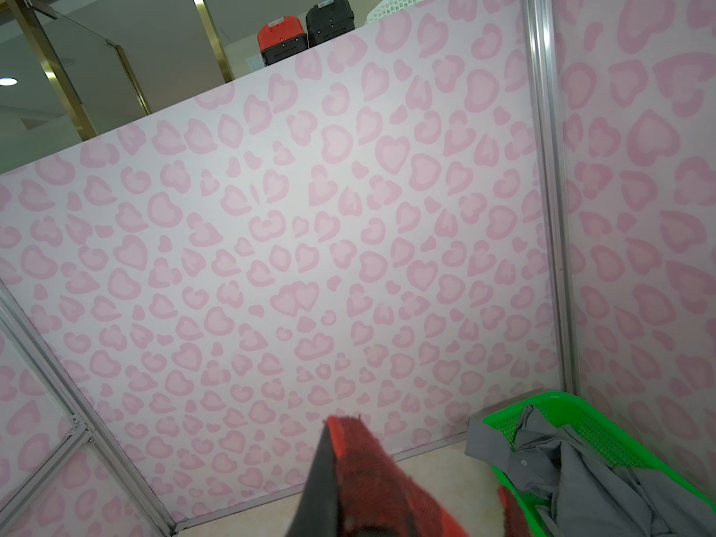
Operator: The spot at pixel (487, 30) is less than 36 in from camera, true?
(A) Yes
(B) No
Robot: (A)
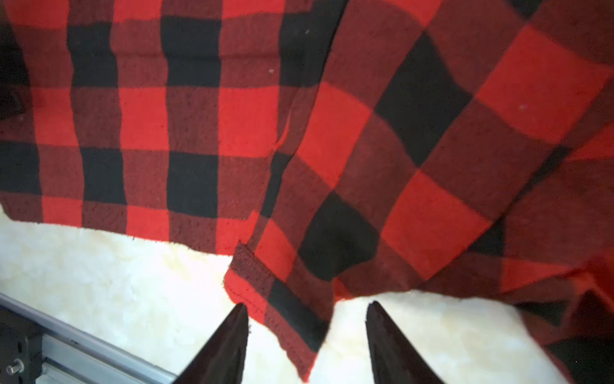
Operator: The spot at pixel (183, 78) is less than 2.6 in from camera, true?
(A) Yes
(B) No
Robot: (B)
